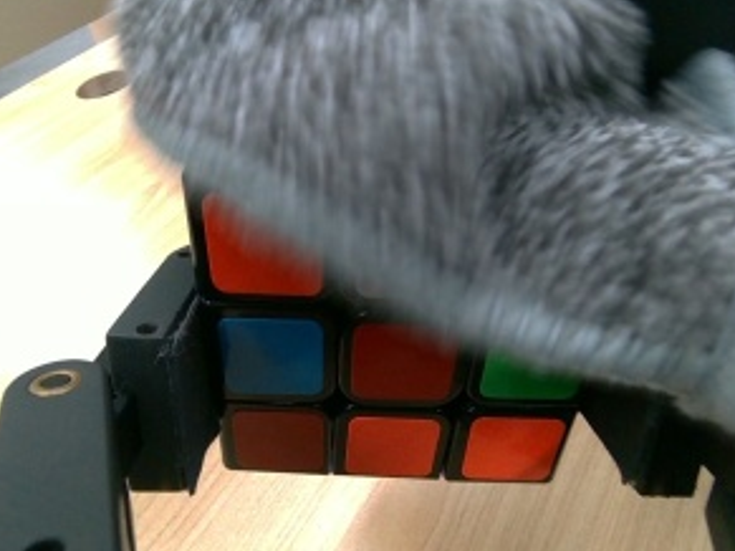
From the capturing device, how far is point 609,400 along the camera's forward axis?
0.089 metres

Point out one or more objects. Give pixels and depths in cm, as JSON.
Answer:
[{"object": "puzzle cube", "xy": [367, 382], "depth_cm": 9.2}, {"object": "grey fluffy cloth", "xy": [455, 155], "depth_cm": 6.4}]

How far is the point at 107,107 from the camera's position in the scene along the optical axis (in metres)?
0.408

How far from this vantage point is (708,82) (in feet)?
0.239

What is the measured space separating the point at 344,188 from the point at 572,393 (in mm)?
58

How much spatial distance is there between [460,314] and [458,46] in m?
0.031

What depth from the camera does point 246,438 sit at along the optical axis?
0.097 metres

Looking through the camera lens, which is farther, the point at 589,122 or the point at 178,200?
the point at 178,200

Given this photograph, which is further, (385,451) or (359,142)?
(385,451)

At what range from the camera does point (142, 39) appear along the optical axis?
67 millimetres

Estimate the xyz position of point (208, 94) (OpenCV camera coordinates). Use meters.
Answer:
(-0.019, -0.021, 0.063)

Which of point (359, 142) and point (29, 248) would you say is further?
point (29, 248)

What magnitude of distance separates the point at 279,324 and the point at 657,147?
0.057m

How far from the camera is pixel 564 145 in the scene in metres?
0.070

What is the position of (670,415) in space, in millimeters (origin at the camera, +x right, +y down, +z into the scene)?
(42, 19, 79)

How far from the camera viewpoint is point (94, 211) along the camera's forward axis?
314 mm

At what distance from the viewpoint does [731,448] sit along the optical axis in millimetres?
69

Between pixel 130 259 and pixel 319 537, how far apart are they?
177 millimetres
